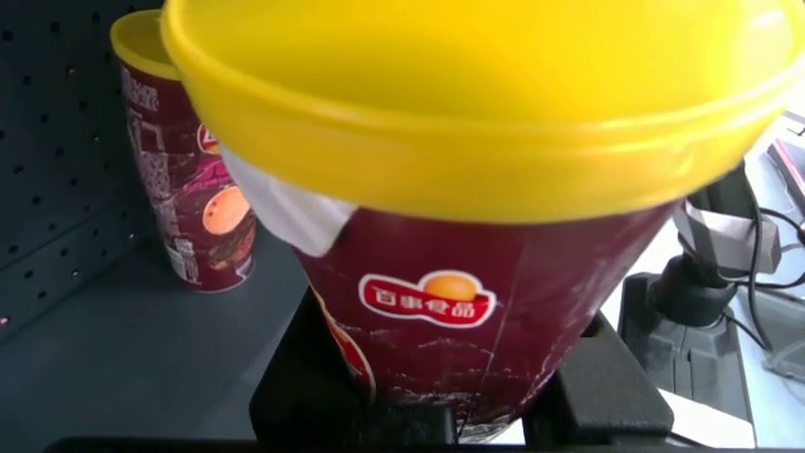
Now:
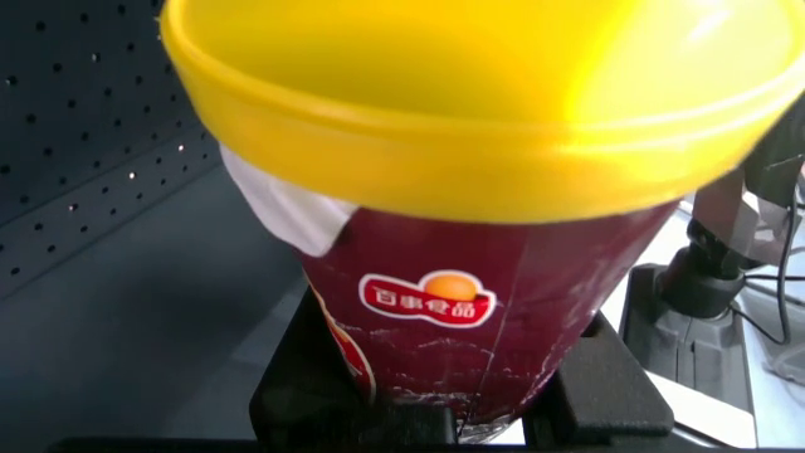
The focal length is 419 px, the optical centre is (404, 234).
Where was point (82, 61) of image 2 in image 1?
[68, 110]
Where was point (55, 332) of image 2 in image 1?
[48, 381]
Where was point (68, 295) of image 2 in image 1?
[61, 341]
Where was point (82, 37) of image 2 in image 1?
[68, 87]
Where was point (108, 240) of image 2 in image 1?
[100, 282]
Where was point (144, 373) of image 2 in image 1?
[139, 417]
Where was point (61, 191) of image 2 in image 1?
[50, 238]
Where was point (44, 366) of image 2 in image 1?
[37, 417]
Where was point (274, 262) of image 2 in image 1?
[267, 294]
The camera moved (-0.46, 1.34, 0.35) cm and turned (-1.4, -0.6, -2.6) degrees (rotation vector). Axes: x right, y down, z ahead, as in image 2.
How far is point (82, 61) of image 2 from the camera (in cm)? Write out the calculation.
In image 1: (68, 110)
Lens distortion: small
Corrected for the turn = (68, 110) rotated by (1.4, 0.6, 2.6) degrees = (79, 85)
Parallax in y = 85 - 61 = 24 px
Pixels from centre = 85 - 234 = -149 px
Depth = (focal length × move down - pixels from centre × move ahead) / parallax = (419 × 1.34 - (-149) × 0.35) / 24 = (561.46 - (-52.15)) / 24 = 613.61 / 24 = 25.6 cm
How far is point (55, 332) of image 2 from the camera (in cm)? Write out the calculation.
In image 1: (48, 381)
Lens distortion: small
Corrected for the turn = (48, 381) rotated by (1.4, 0.6, 2.6) degrees = (52, 352)
Parallax in y = 352 - 332 = 20 px
Pixels from centre = 352 - 234 = 118 px
Depth = (focal length × move down - pixels from centre × move ahead) / parallax = (419 × 1.34 - 118 × 0.35) / 20 = (561.46 - 41.3) / 20 = 520.16 / 20 = 26.0 cm
